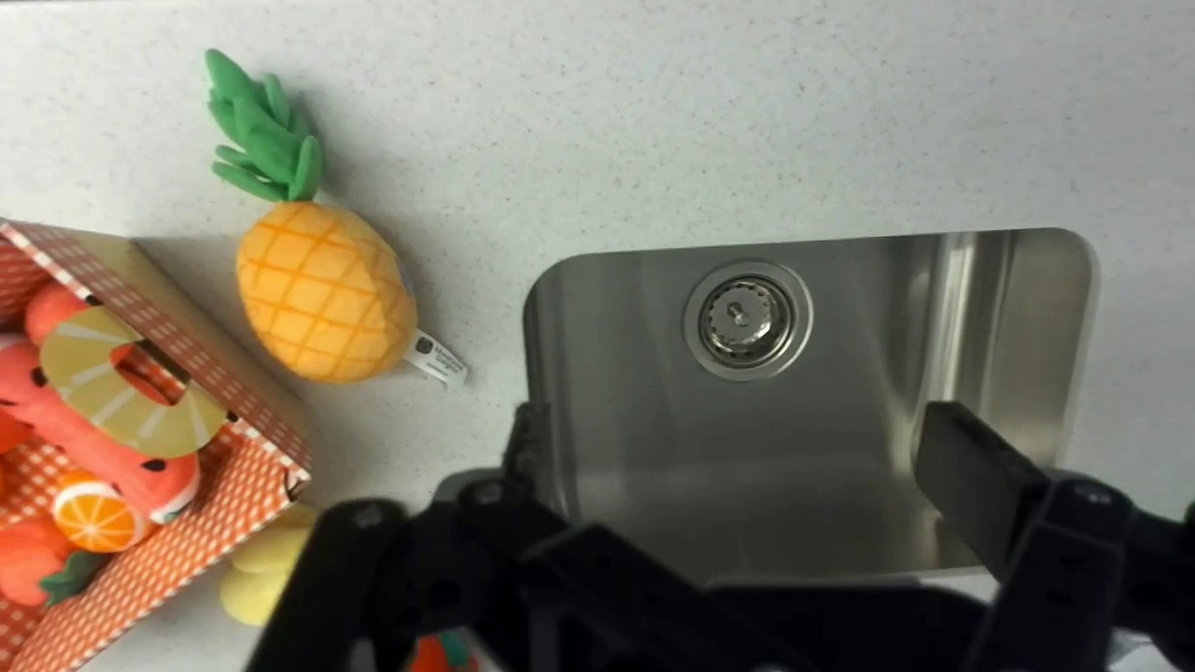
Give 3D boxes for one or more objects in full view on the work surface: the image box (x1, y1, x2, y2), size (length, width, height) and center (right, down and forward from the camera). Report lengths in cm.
- pineapple plush toy: [206, 50, 416, 383]; [16.7, 7.5, 7.8]; [-15.7, -6.1, 36.0] cm

